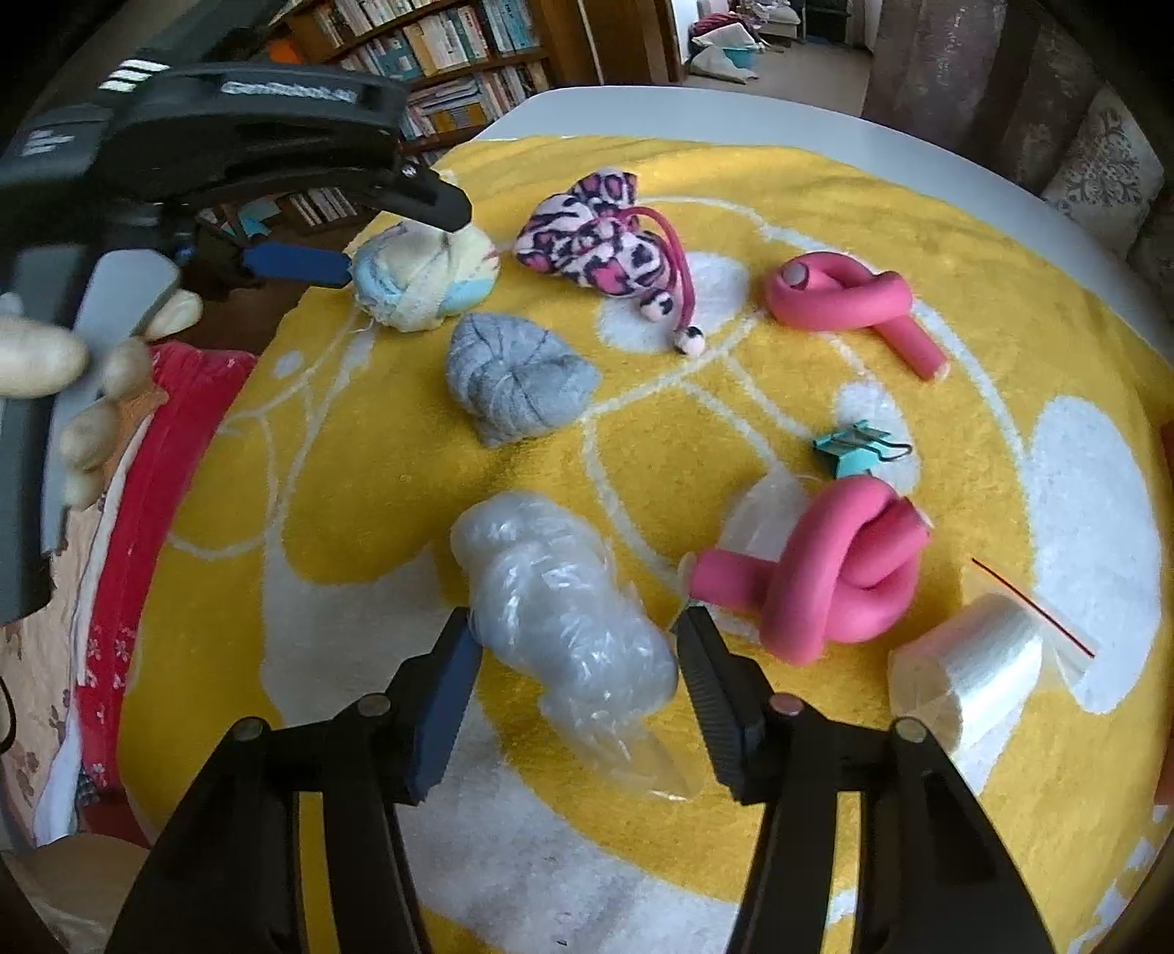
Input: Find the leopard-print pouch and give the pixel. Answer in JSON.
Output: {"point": [602, 235]}
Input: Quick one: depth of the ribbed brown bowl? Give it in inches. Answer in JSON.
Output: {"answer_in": null}
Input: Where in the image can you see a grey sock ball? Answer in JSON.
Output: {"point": [518, 382]}
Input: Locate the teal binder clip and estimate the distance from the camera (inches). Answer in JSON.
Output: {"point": [859, 448], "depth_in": 4.9}
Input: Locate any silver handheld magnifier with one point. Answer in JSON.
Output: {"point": null}
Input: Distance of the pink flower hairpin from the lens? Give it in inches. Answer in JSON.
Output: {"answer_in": null}
